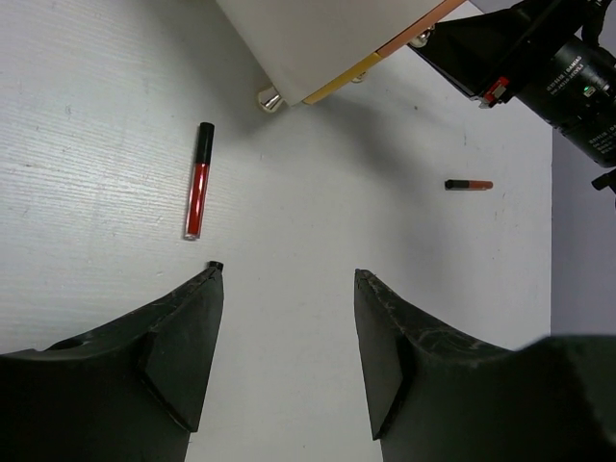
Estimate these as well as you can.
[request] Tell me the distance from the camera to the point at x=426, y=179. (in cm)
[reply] 51.3
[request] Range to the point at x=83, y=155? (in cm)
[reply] 29.2
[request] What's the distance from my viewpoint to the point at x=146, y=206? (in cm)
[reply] 31.6
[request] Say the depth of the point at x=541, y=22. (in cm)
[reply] 27.8
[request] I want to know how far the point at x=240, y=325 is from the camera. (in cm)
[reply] 35.5
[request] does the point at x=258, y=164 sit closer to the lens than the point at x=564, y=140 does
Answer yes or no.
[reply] Yes
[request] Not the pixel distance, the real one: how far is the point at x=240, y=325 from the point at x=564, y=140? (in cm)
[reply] 76.6
